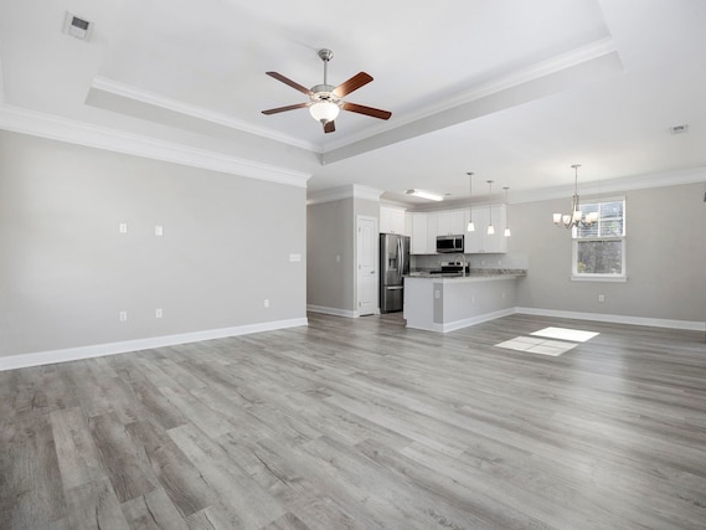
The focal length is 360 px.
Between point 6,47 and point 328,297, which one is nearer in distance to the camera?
point 6,47

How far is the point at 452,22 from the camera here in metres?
2.84

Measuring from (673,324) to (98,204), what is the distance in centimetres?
910

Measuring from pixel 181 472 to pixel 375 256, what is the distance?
648 centimetres

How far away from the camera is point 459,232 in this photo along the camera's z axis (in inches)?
349

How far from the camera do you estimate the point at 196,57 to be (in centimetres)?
333

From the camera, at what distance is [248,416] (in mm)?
2673

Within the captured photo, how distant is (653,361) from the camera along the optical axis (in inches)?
163

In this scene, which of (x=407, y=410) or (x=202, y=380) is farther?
(x=202, y=380)

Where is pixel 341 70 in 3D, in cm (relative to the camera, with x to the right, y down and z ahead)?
(-11, -190, 353)

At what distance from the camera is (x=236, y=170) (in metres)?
5.68

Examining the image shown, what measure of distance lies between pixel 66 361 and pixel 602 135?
6.91 metres

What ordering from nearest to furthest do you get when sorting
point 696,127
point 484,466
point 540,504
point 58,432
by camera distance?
point 540,504 → point 484,466 → point 58,432 → point 696,127

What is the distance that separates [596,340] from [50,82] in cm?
717

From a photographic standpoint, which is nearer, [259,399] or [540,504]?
[540,504]

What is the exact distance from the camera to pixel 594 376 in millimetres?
3605

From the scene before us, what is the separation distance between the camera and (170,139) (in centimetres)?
473

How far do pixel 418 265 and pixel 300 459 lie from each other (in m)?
8.42

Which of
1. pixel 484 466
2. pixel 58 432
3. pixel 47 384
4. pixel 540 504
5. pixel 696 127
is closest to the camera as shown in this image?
pixel 540 504

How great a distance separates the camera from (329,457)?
82.9 inches

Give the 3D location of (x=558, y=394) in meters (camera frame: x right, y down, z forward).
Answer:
(1.77, 1.11, 3.12)

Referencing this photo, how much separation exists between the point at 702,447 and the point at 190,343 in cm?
528

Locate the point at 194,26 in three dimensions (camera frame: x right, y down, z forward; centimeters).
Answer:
(-128, -192, 291)
